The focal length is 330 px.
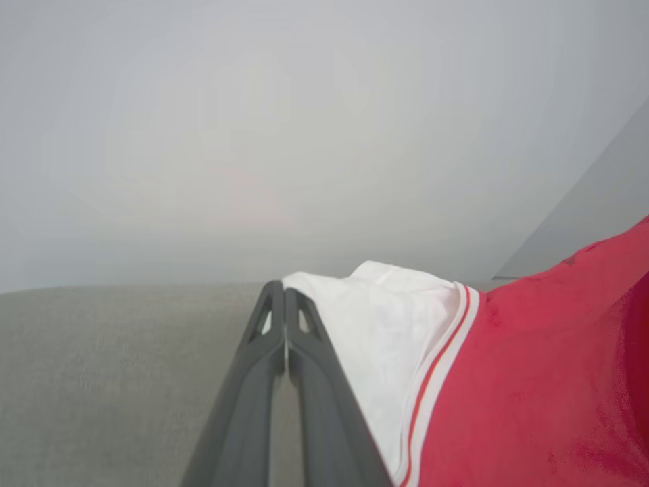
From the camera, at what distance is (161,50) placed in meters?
0.308

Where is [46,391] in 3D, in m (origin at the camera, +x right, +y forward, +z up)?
(-0.228, 0.246, -0.123)

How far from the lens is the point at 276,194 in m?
0.478

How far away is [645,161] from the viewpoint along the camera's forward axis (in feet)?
1.784

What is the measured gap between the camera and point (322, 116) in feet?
1.309

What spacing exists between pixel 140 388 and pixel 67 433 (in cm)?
5.8

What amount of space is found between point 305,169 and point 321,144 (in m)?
0.043

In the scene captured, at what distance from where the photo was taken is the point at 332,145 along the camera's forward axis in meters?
0.434

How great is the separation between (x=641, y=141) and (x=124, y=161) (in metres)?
0.733

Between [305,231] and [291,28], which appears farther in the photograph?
[305,231]

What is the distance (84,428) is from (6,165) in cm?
34.9

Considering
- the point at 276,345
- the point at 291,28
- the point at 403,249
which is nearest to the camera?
the point at 276,345

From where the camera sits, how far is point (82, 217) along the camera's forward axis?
44.3 centimetres

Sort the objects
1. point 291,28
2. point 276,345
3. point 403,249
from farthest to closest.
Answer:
point 403,249
point 291,28
point 276,345

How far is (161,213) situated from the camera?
18.28 inches

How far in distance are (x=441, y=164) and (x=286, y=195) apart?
0.745 ft

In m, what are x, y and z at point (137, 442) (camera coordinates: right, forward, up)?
(-0.142, 0.238, -0.152)

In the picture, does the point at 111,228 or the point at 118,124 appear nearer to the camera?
the point at 118,124

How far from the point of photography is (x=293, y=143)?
0.420m

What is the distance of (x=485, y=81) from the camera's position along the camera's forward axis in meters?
0.400

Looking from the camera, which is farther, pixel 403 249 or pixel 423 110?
pixel 403 249

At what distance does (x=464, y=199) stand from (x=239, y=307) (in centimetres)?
39.9

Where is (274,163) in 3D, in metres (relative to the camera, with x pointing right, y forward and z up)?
(-0.068, 0.437, 0.108)
